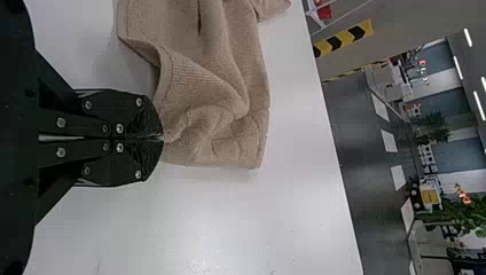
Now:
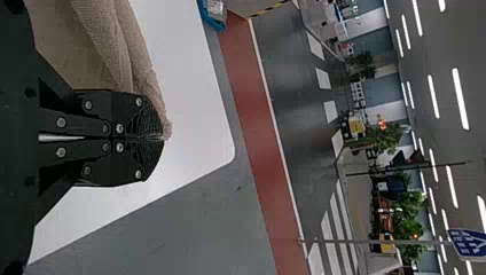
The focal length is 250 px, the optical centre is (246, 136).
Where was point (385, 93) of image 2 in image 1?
[463, 159]
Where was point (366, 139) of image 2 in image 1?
[443, 213]
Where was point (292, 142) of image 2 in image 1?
[359, 212]
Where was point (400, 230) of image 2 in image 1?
out of view
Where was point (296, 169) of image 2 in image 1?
[364, 244]
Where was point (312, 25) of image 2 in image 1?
[377, 87]
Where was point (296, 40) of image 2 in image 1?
[361, 100]
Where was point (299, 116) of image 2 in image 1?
[366, 182]
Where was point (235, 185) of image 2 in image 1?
hidden
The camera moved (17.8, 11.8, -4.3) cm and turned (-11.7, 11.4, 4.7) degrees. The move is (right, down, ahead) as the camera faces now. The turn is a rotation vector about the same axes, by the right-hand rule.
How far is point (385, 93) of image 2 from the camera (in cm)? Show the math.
Same point in image 1: (463, 159)
Lens distortion: small
With the camera's turn undone = (463, 159) rotated by (11.7, -11.4, -4.7) degrees = (388, 94)
Parallax in x = 388 - 385 = 3 px, too small to triangulate
Estimated depth ≈ 1322.0 cm
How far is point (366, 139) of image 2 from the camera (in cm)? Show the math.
Same point in image 1: (443, 213)
Lens distortion: small
With the camera's turn undone = (443, 213) rotated by (11.7, -11.4, -4.7) degrees = (371, 142)
Parallax in x = 371 - 366 = 5 px, too small to triangulate
Estimated depth ≈ 806.3 cm
